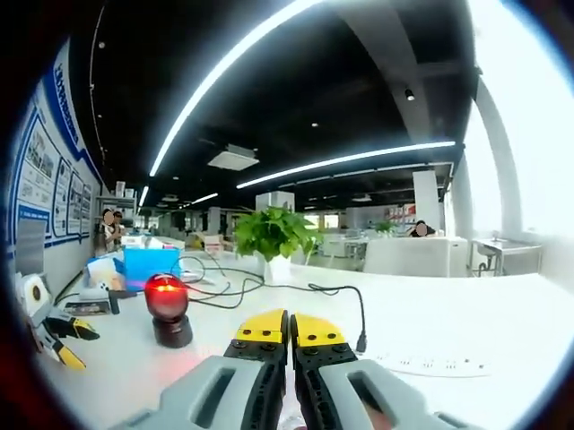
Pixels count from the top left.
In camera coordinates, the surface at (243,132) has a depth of 3112 millimetres.
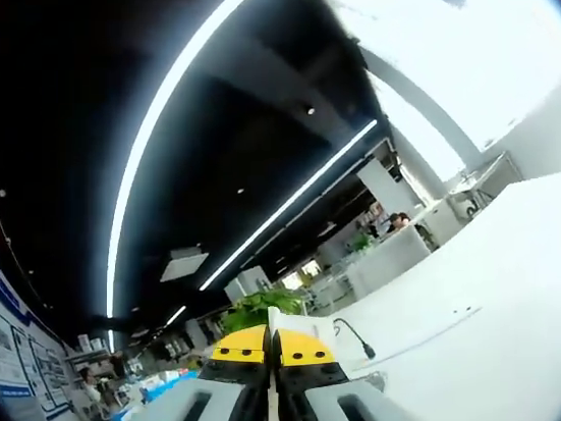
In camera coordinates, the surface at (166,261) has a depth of 3657 millimetres.
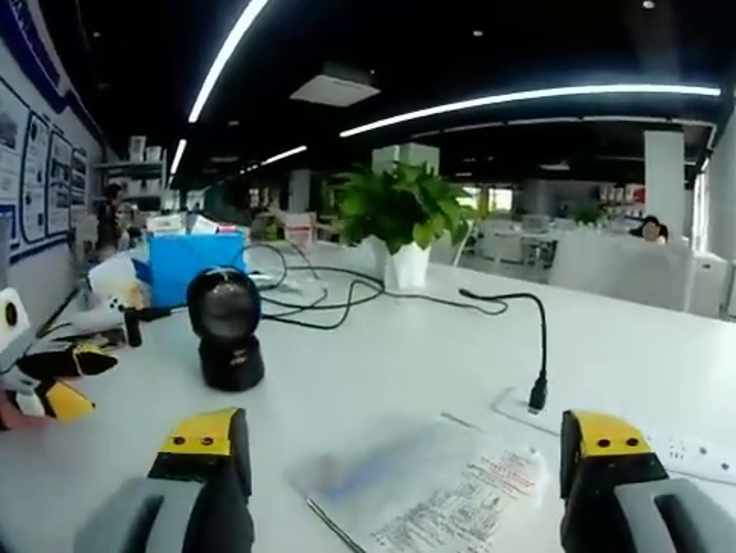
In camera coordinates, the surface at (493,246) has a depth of 4093 millimetres.
